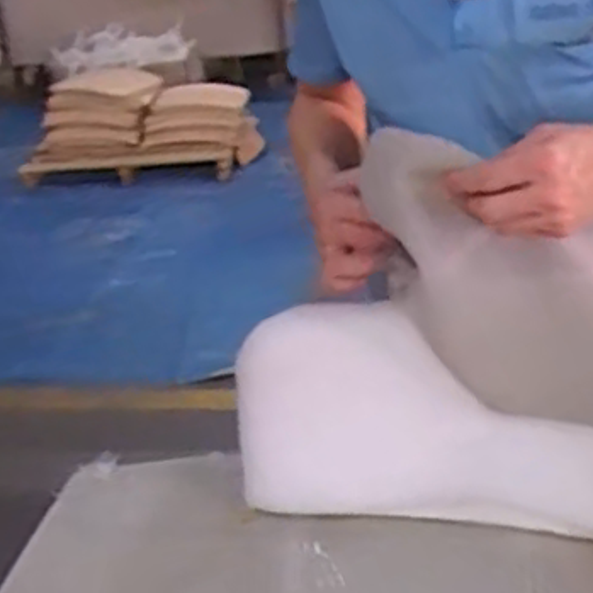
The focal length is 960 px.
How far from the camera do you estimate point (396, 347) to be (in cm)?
91.1

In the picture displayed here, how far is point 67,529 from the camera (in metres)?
1.000

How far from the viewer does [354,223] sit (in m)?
0.919

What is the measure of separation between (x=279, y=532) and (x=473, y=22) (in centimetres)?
52.8

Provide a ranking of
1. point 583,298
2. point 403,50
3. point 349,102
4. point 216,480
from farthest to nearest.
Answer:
1. point 349,102
2. point 216,480
3. point 403,50
4. point 583,298

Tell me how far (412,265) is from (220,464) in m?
0.343

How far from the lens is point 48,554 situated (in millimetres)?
960

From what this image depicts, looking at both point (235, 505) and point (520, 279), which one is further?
point (235, 505)

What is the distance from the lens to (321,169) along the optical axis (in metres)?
0.972

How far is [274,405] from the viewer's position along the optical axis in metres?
0.955

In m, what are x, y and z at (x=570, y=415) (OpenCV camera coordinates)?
(0.256, 0.111, 0.891)

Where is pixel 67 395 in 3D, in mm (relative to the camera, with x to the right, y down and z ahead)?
(-665, 287, 2805)

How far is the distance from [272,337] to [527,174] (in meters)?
0.304

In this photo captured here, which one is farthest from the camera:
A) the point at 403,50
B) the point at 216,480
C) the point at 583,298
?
the point at 216,480

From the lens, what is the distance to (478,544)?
3.091 ft

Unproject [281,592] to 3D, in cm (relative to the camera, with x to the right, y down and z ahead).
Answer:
(-1.4, 27.4, 88.2)

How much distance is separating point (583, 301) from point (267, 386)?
1.023ft

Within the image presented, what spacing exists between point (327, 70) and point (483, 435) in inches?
18.86

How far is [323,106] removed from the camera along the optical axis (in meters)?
1.175

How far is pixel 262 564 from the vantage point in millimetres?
916

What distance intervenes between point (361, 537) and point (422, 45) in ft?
1.608

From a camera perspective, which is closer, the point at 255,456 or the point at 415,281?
the point at 415,281

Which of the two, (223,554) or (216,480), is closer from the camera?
(223,554)
